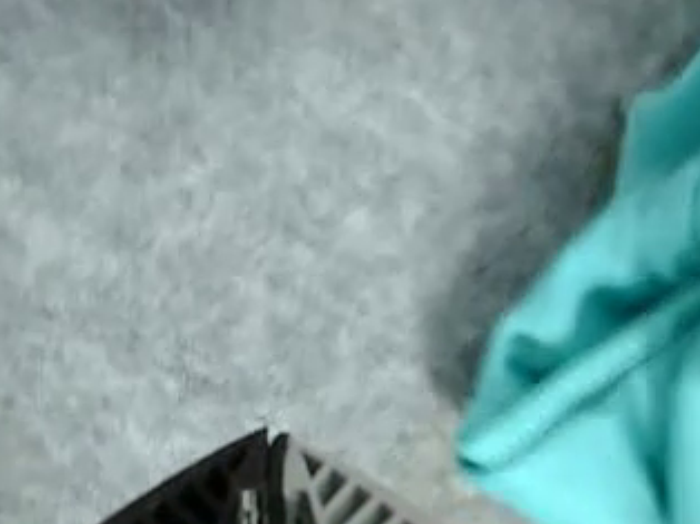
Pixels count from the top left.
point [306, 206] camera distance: 0.17 metres.
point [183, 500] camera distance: 0.12 metres.
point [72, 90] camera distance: 0.17 metres.
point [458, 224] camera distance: 0.18 metres.
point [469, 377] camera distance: 0.18 metres.
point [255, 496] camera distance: 0.12 metres.
